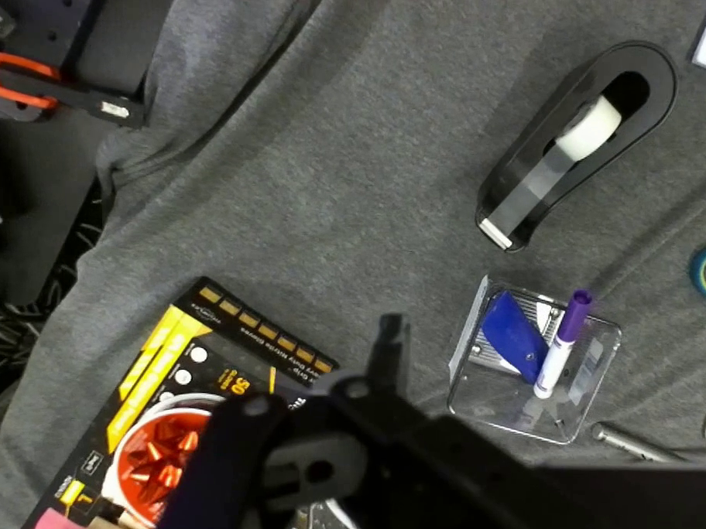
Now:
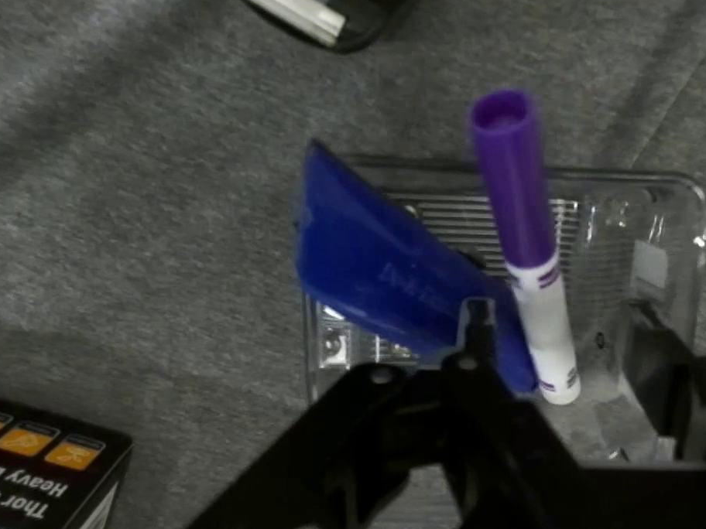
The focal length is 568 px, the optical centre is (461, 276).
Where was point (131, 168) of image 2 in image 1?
[384, 247]
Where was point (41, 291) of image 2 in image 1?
[324, 288]
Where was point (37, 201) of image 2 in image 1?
[338, 250]
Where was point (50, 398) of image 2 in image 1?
[309, 337]
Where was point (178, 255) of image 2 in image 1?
[390, 288]
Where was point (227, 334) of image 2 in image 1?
hidden
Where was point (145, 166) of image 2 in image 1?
[390, 247]
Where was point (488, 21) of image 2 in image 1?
[555, 223]
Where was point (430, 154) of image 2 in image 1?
[514, 271]
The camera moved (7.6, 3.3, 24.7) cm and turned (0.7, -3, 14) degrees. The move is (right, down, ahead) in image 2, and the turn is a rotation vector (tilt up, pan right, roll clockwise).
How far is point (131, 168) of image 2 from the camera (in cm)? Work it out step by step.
Same point in image 1: (384, 247)
Lens distortion: small
With the camera's turn undone = (384, 247) rotated by (-0.7, 3, -14) degrees = (410, 270)
Shift in x = 410 - 131 = 279 px
Pixels from centre = 410 - 461 = -51 px
Depth = (focal length * move right - pixels from centre * move ahead) / shift = (568 * 7.6 - (-51) * 24.7) / 279 = (4316.8 - (-1259.7)) / 279 = 5576.5 / 279 = 20.0 cm
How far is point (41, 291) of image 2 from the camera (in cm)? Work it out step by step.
Same point in image 1: (324, 288)
Lens distortion: small
With the camera's turn undone = (324, 288) rotated by (-0.7, 3, -14) degrees = (362, 324)
Shift in x = 362 - 41 = 321 px
Pixels from centre = 362 - 461 = -99 px
Depth = (focal length * move right - pixels from centre * move ahead) / shift = (568 * 7.6 - (-99) * 24.7) / 321 = (4316.8 - (-2445.3)) / 321 = 6762.1 / 321 = 21.1 cm
